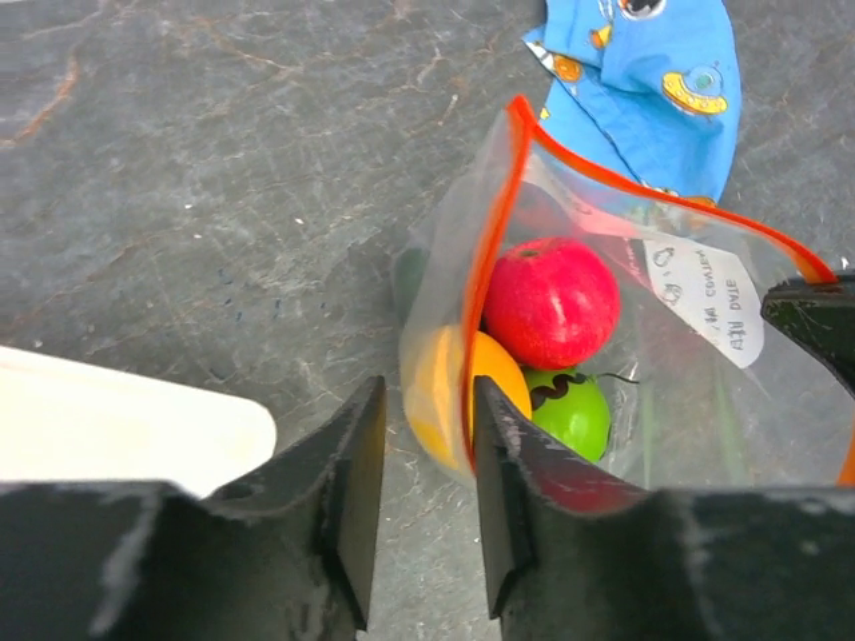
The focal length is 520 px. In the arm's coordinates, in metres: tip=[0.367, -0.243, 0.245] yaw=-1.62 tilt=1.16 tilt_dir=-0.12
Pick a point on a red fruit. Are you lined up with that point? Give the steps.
Red fruit: at (553, 294)
Spot straight below the gripper: (381, 433)
Gap right in the image ≈ 0.087 m
Gap up in the image ≈ 0.068 m
Image right, in the arm's axes = (cos(yaw), sin(yaw)) = (cos(-1.62), sin(-1.62)) = (-0.049, -0.999)
Image up, in the arm's axes = (-sin(yaw), cos(yaw)) = (0.999, -0.049)
Move = gap right · image right + gap up · image up = 0.087 · (-0.049, -0.999) + 0.068 · (0.999, -0.049) = (0.064, -0.090) m
Goal = tip + move = (0.367, -0.243) + (0.064, -0.090) = (0.431, -0.333) m
Length of the move = √(0.064² + (-0.090)²) = 0.110 m
Lined up (within 0.02 m)? 0.110 ≥ 0.02, so no
